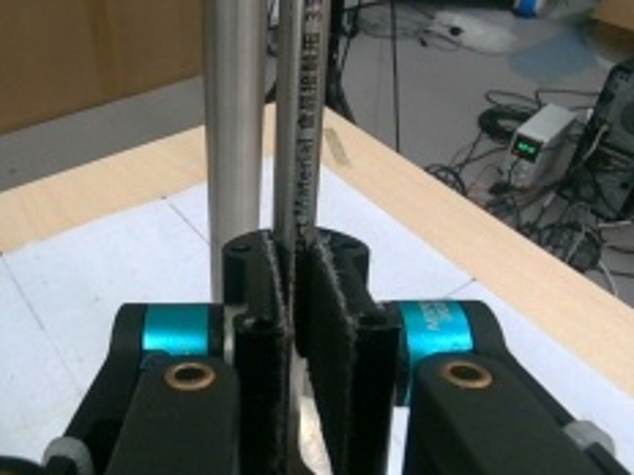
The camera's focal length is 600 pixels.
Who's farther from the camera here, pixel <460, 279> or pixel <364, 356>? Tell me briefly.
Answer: Of pixel <460, 279> and pixel <364, 356>, the more remote from the camera is pixel <460, 279>.
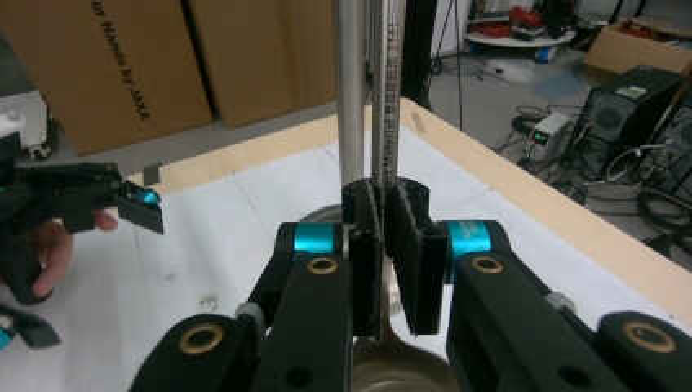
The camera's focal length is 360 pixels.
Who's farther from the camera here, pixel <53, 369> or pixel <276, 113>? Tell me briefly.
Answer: Of pixel <53, 369> and pixel <276, 113>, the more remote from the camera is pixel <276, 113>.
